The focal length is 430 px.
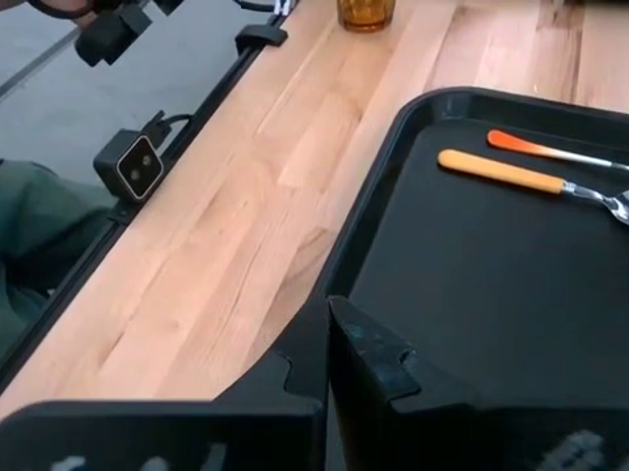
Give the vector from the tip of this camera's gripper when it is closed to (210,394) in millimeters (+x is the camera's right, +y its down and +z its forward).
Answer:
(-74, 87, 169)

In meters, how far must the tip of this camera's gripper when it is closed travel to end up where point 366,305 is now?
0.203

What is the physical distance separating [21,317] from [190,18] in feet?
6.593

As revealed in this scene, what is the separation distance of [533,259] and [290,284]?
0.594 feet

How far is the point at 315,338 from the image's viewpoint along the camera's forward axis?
0.259 feet

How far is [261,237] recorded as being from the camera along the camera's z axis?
350 mm

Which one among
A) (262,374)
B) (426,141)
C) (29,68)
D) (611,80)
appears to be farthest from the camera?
(29,68)

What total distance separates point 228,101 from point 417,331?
1.026 ft

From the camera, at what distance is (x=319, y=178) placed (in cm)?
38.3

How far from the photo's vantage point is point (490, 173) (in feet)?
1.190

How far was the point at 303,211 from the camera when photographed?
363 millimetres

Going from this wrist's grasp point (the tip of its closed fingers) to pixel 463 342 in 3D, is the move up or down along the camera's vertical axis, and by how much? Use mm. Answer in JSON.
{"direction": "down", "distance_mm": 52}

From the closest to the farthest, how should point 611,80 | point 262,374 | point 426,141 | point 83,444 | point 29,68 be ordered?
point 83,444
point 262,374
point 426,141
point 611,80
point 29,68

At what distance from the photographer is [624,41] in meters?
0.469

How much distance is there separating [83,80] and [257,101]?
1.855m

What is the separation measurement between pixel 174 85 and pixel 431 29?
5.147 ft

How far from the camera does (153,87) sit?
1.827 metres

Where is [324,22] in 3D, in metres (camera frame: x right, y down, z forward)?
(0.012, -0.267, 0.533)

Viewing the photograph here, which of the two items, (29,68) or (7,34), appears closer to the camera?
(29,68)

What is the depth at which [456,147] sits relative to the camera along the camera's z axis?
39.2 centimetres

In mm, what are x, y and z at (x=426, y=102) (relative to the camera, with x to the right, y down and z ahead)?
(103, -123, 401)

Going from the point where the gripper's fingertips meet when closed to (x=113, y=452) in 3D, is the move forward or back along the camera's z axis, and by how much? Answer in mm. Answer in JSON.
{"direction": "back", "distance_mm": 76}

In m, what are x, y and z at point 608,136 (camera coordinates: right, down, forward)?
(0.253, -0.085, 0.378)

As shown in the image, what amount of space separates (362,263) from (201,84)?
67.68 inches

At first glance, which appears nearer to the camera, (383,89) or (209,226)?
(209,226)

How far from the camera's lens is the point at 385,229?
34.5cm
